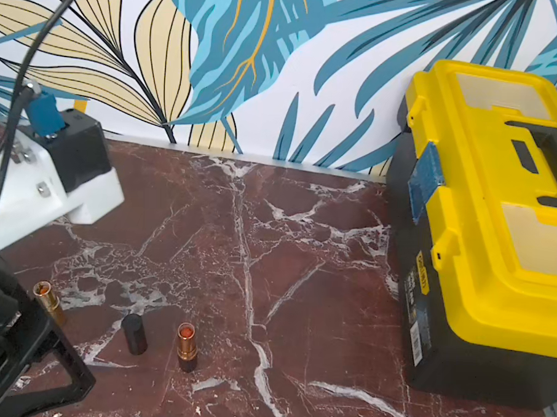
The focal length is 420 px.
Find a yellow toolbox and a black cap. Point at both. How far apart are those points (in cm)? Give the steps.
Yellow toolbox: pixel (544, 306), depth ~ 30.7 cm
Black cap: pixel (134, 327), depth ~ 40.7 cm
Gap in the image plane ~ 33.2 cm
Depth gap = 40.7 - 30.7 = 10.0 cm
Distance = sqrt(gap in the image plane**2 + depth gap**2) = sqrt(33.2**2 + 10.0**2) = 34.7 cm
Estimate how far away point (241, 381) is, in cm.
43.3
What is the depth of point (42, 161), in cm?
19.1
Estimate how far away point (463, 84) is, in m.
0.481
